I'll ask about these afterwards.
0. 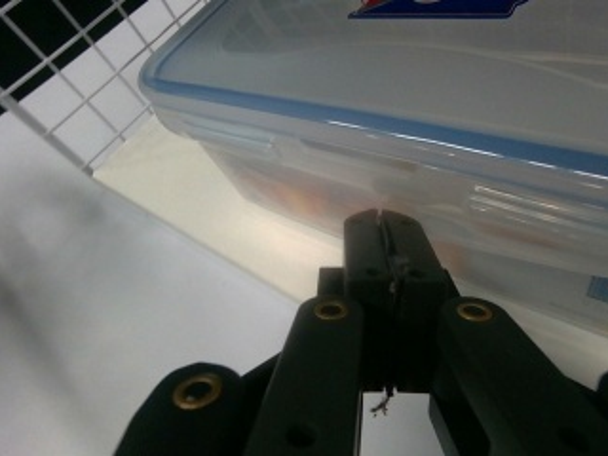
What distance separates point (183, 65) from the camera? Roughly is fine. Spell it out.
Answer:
Six inches
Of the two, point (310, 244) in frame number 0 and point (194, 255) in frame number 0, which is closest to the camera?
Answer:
Point (310, 244) in frame number 0
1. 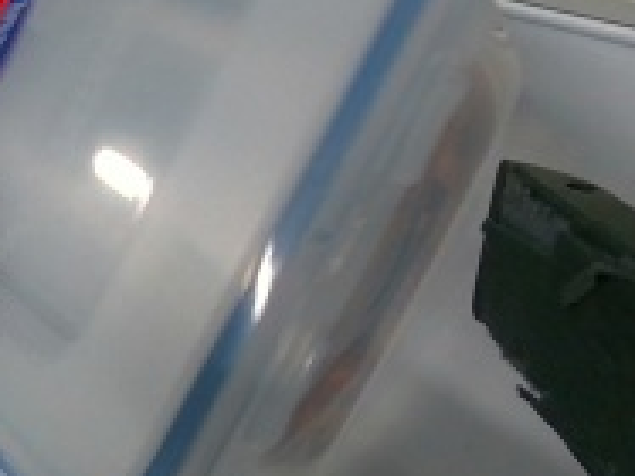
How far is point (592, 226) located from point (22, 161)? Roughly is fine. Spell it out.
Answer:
Four inches
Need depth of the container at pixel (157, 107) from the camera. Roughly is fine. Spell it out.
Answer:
Five inches
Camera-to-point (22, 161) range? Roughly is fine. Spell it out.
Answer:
Five inches
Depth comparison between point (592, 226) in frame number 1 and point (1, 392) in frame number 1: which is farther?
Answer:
Point (1, 392) in frame number 1
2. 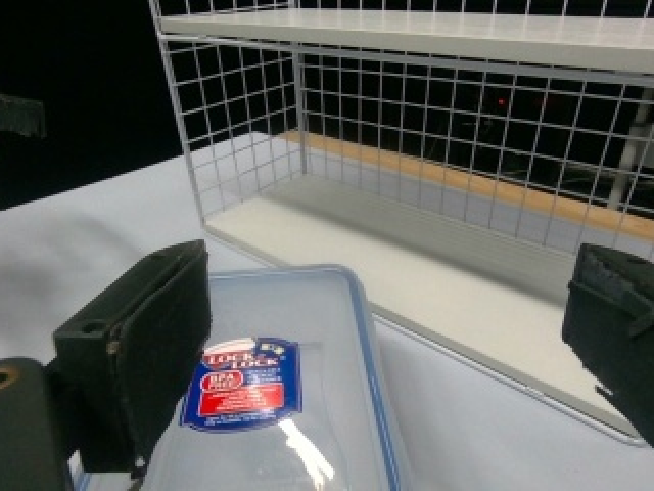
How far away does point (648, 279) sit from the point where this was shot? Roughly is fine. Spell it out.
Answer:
Three inches
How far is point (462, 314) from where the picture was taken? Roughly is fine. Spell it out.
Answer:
Twelve inches
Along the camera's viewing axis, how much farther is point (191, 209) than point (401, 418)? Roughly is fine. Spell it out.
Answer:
Ten inches
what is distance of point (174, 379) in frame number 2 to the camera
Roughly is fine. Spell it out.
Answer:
Three inches
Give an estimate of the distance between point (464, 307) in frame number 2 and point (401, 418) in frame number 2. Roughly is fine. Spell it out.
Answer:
Four inches
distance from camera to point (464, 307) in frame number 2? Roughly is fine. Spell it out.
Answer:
Thirteen inches
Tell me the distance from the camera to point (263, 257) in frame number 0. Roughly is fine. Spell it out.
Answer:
Seven inches
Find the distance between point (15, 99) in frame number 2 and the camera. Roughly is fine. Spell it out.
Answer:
Thirteen inches
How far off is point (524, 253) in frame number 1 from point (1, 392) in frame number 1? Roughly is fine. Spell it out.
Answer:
Three inches
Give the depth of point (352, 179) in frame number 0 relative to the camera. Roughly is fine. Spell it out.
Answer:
Four inches
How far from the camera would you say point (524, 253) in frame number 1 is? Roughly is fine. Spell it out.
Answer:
Four inches
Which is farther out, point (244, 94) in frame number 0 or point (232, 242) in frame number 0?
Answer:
Point (232, 242) in frame number 0
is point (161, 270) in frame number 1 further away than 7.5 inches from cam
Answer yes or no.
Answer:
No
